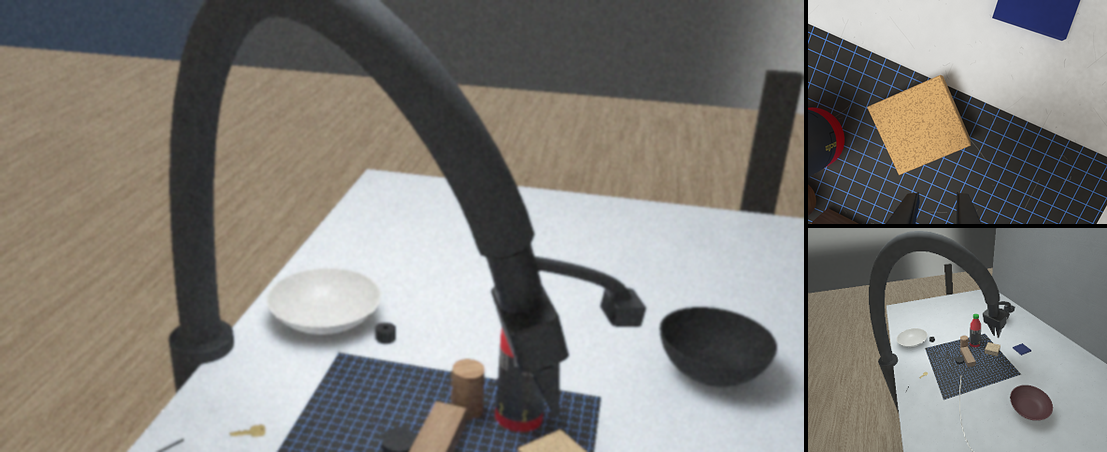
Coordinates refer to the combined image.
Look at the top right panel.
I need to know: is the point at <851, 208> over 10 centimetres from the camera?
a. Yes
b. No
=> a. Yes
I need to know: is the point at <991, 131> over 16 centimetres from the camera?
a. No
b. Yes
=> b. Yes
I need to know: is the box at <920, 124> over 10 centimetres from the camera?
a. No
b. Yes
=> b. Yes
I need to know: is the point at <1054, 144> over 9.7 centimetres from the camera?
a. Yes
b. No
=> a. Yes
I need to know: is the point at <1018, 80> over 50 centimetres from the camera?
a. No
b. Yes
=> a. No
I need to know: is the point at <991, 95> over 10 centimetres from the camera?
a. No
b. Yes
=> b. Yes
